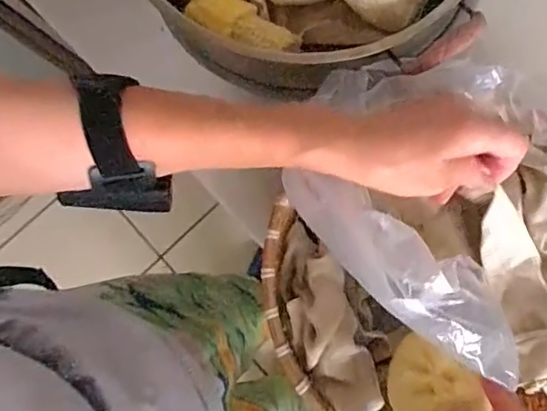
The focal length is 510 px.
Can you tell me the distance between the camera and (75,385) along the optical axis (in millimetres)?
372

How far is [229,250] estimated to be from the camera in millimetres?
1450

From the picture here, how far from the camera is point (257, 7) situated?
0.442m

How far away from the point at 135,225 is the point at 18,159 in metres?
1.123

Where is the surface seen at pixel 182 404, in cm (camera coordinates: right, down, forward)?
(-6.0, 14.3, 41.6)

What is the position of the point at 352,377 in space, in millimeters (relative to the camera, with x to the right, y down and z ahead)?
(64, 131, 404)

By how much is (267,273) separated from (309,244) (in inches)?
1.84

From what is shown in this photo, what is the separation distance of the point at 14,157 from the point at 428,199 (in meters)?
0.297

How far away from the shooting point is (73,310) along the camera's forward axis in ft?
1.438

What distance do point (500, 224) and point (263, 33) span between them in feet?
0.819

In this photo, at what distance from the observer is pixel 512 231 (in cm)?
38.1

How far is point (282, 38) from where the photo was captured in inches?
16.69

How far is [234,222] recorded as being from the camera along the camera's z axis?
4.731 ft

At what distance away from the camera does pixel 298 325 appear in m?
0.421

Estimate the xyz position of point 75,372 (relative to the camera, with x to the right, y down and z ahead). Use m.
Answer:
(-0.121, 0.105, 0.380)

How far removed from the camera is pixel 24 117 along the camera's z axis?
1.021 feet
